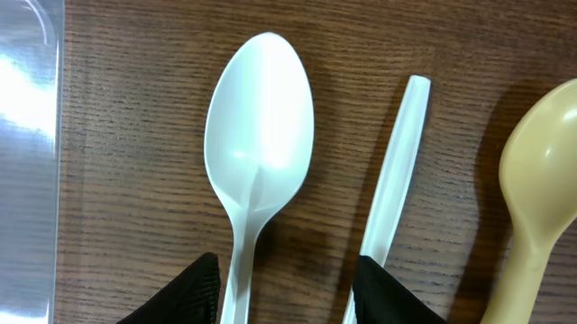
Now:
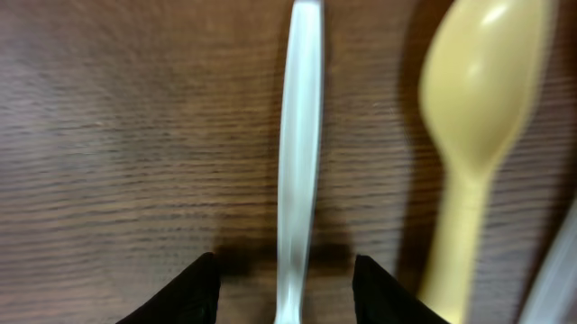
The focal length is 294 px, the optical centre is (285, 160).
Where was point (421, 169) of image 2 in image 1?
[485, 228]
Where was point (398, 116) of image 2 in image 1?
[473, 179]
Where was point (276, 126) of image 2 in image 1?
[374, 166]
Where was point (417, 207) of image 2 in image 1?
[478, 261]
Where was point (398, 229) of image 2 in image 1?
[457, 277]
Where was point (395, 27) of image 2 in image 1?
[483, 109]
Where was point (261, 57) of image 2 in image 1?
[374, 110]
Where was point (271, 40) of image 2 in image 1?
[385, 99]
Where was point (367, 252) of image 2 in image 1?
[424, 291]
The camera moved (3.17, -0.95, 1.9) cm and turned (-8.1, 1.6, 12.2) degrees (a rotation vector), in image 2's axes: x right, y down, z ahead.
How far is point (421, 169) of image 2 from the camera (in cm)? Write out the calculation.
Match in image 1: (485, 228)
Lens distortion: small
Without the rotation = (485, 228) rotated by (8.1, -1.6, -12.2) degrees = (476, 144)
Shift in x = 476 − 421 = 55 px
Pixels from centre = 476 − 285 = 191 px
Depth = (focal length × move right − pixels from centre × move ahead) / shift = (294 × 3.17 − 191 × 1.9) / 55 = (931.98 − 362.9) / 55 = 569.08 / 55 = 10.3 cm
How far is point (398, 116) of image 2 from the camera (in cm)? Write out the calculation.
Match in image 1: (473, 179)
Lens distortion: small
Without the rotation = (473, 179) rotated by (8.1, -1.6, -12.2) degrees = (459, 99)
Shift in x = 459 − 398 = 61 px
Pixels from centre = 459 − 285 = 174 px
Depth = (focal length × move right − pixels from centre × move ahead) / shift = (294 × 3.17 − 174 × 1.9) / 61 = (931.98 − 330.6) / 61 = 601.38 / 61 = 9.9 cm
